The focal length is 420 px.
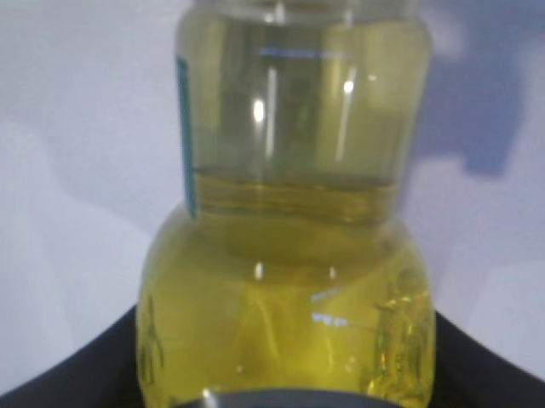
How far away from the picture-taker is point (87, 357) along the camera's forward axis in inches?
3.02

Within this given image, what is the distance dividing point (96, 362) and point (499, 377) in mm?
69

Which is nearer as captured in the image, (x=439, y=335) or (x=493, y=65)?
(x=439, y=335)

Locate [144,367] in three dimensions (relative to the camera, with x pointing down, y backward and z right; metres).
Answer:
(0.032, -0.076, -0.023)

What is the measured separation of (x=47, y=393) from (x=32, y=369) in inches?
6.60

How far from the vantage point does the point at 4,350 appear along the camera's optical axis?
19.4 cm

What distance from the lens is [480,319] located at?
149mm

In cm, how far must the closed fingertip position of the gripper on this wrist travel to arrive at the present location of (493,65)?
8.5

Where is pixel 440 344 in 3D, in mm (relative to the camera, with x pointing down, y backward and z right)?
(30, -81, 32)

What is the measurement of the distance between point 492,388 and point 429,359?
0.039 ft

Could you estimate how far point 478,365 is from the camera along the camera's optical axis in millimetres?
74

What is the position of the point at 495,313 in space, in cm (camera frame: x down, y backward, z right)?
(4.3, -14.7, 7.7)

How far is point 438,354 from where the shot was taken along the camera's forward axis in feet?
0.26

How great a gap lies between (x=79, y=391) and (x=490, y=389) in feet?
0.21

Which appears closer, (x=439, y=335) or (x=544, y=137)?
(x=439, y=335)

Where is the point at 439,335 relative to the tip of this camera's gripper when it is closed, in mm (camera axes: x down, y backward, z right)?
(-3, 37, 31)

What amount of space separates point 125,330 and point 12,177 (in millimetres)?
92

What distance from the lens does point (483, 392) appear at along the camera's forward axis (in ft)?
0.21

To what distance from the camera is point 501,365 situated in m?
0.07

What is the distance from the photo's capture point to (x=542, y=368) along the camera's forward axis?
0.16m

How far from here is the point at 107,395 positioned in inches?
2.53
